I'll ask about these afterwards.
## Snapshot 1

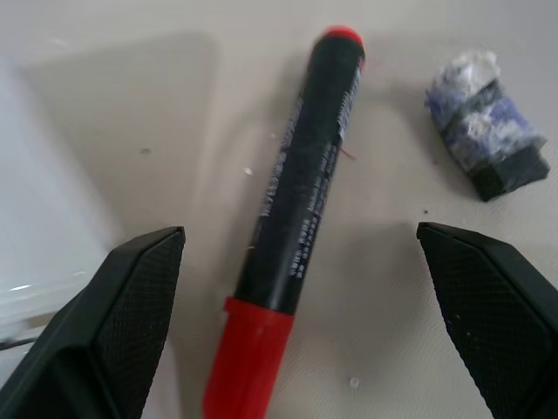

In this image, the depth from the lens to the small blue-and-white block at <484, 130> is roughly 9.8 cm.
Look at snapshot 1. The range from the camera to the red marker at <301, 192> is 9.6 cm.
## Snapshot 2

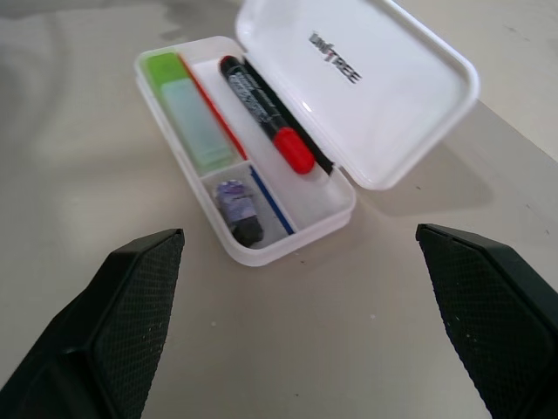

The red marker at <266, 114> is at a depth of 25.0 cm.
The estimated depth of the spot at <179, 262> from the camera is 10.1 cm.
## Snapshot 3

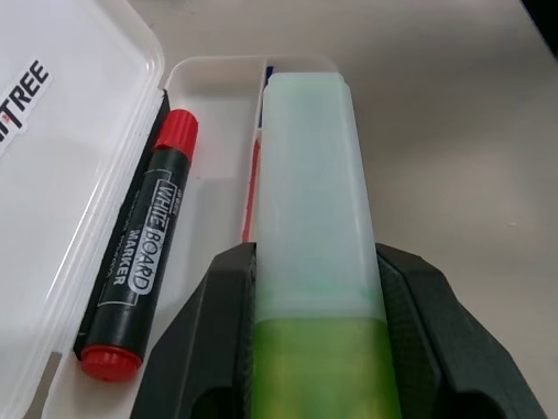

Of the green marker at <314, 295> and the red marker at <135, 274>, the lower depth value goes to the green marker.
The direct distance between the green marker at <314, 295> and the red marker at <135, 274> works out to 7.9 cm.
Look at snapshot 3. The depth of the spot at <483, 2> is 29.0 cm.
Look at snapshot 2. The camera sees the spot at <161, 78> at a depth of 26.2 cm.
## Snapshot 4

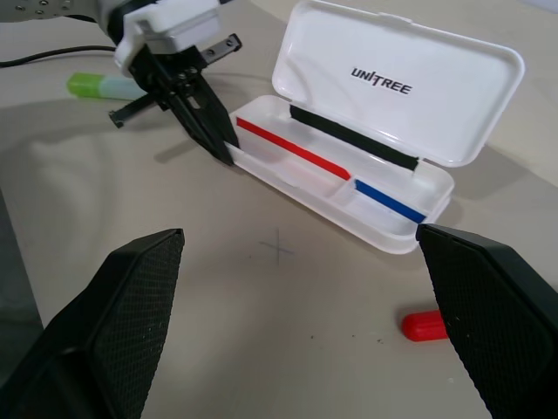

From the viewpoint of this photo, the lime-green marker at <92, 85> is 35.2 cm away.
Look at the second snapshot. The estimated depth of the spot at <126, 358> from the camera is 6.5 cm.
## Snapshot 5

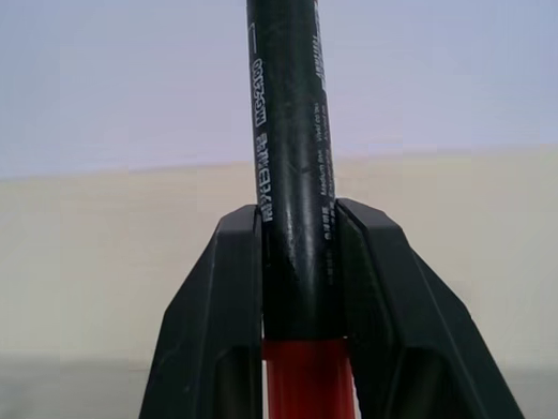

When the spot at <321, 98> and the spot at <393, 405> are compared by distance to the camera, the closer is the spot at <393, 405>.
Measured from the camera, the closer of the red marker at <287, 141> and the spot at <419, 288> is the spot at <419, 288>.
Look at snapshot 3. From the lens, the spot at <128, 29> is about 20.2 cm away.
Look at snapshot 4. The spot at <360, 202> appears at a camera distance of 27.4 cm.
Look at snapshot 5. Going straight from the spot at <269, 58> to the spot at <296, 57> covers 0.6 cm.
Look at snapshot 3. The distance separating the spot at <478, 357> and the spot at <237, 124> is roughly 17.3 cm.
